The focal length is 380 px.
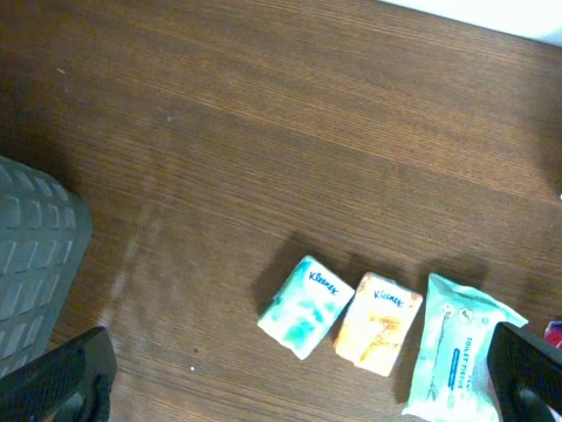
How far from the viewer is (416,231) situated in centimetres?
34.9

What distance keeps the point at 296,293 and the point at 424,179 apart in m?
0.160

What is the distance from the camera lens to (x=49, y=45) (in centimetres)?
40.8

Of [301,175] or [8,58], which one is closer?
[301,175]

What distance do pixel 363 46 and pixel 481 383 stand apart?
1.047 ft

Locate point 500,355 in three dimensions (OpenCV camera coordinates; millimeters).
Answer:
(53, 35, 87)

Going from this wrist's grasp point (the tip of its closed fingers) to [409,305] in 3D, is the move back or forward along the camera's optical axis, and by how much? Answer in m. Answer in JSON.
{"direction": "forward", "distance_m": 0.225}

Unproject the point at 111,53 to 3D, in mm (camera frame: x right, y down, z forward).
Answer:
(-173, -161, 399)

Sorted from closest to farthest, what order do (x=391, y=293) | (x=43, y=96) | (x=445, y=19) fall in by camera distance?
(x=391, y=293), (x=445, y=19), (x=43, y=96)

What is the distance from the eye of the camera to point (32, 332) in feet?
1.088

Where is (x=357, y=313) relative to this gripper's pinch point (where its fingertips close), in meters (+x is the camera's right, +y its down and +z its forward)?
(0.061, 0.055, 0.230)

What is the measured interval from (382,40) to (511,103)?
0.138m

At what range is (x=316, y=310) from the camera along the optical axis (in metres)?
0.325

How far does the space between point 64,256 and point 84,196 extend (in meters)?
0.071

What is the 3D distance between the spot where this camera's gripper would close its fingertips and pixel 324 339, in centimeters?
27.2

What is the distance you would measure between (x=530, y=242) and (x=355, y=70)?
231 millimetres

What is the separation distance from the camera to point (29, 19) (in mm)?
413

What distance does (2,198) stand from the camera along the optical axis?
0.842 feet

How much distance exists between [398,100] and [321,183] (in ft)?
0.361

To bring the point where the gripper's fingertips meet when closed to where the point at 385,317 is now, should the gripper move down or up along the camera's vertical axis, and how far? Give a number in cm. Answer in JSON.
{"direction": "down", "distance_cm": 5.7}

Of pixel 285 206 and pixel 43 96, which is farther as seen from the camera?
pixel 43 96

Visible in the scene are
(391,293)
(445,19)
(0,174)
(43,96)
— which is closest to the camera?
(0,174)

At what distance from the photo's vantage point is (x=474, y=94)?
352 mm

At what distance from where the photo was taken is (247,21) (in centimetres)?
38.5

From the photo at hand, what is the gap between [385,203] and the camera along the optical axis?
0.354 meters

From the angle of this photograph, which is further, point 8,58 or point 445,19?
point 8,58

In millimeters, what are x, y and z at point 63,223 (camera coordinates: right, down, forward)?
(-180, 10, 327)
